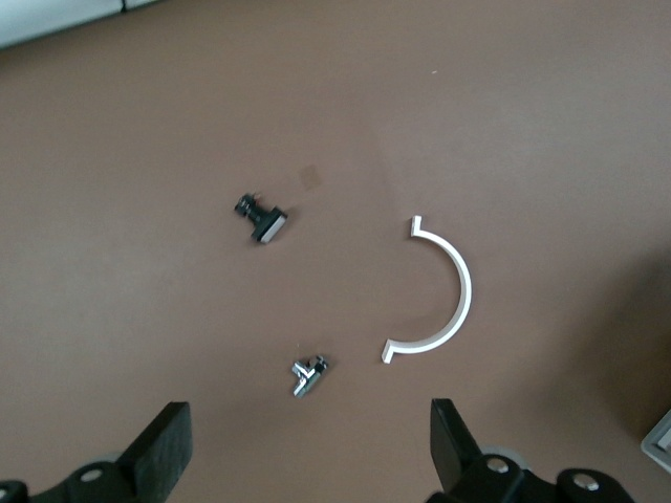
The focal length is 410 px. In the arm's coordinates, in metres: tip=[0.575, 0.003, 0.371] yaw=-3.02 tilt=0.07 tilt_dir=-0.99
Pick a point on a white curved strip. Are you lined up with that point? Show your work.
White curved strip: pixel (394, 346)
Going straight down, the gripper lands at: (340, 294)
Offset right in the picture ≈ 0.069 m
Offset up in the picture ≈ -0.067 m
Picture right, in the arm's axes = (cos(yaw), sin(yaw)) = (cos(-3.02), sin(-3.02)) = (-0.993, -0.121)
Picture up, in the arm's axes = (-sin(yaw), cos(yaw)) = (0.121, -0.993)
Move = offset right * picture right + offset up * picture up = 0.069 * (-0.993, -0.121) + (-0.067) * (0.121, -0.993) = (-0.077, 0.058) m
New position = tip + move = (0.575, 0.003) + (-0.077, 0.058) = (0.498, 0.061) m
Distance to move = sqrt((-0.077)^2 + 0.058^2) = 0.096 m
Lined up (within 0.02 m)? 0.096 >= 0.02, so no
